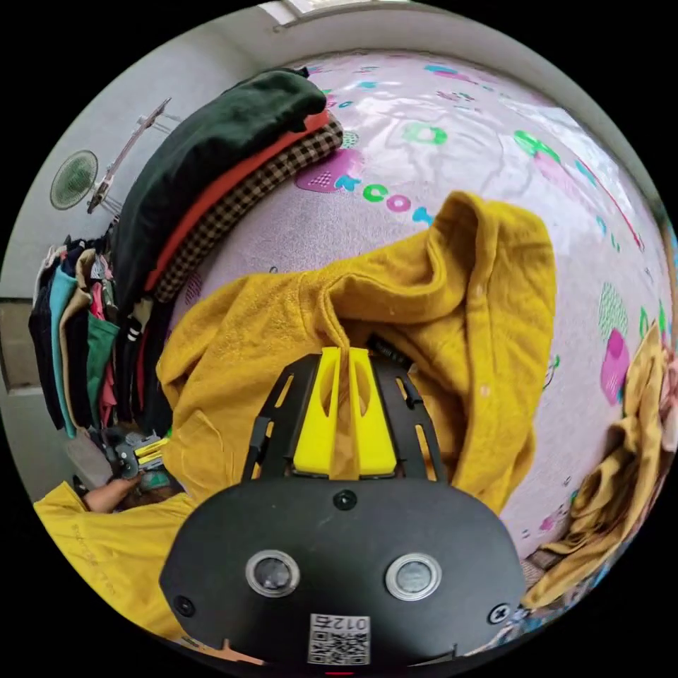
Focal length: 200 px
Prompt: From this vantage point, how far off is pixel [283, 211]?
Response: Along the camera's viewing axis, pixel [283, 211] is 31 cm out.

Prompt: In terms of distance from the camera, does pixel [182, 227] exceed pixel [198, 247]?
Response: Nope.

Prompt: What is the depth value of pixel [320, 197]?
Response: Seen from the camera, pixel [320, 197] lies at a depth of 29 cm.

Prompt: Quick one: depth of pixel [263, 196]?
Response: Pixel [263, 196] sits 32 cm from the camera.

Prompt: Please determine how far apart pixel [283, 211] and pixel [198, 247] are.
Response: The distance separating pixel [283, 211] and pixel [198, 247] is roughly 20 cm.

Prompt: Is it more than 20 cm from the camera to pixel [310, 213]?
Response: Yep.

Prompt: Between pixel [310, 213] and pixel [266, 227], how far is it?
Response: From pixel [266, 227] to pixel [310, 213] it is 9 cm.

